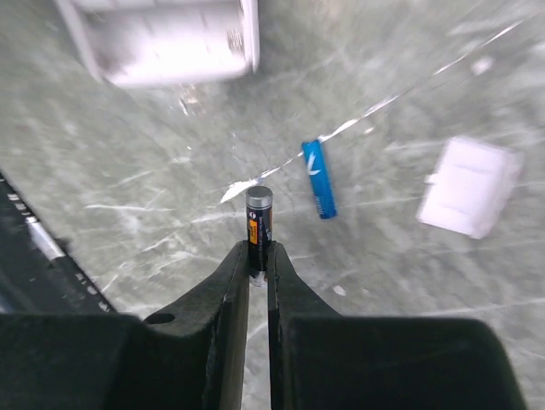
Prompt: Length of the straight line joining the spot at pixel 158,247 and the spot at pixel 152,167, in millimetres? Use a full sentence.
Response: The spot at pixel 152,167 lies at a distance from the spot at pixel 158,247 of about 49mm.

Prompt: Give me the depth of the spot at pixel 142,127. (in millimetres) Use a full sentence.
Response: Looking through the camera, the spot at pixel 142,127 is about 199mm away.

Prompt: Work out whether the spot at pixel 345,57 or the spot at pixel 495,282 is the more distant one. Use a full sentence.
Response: Comparing how far the spot at pixel 345,57 and the spot at pixel 495,282 are from the camera, the farther is the spot at pixel 495,282.

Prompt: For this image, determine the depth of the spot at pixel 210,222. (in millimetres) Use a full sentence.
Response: The camera is separated from the spot at pixel 210,222 by 214mm.

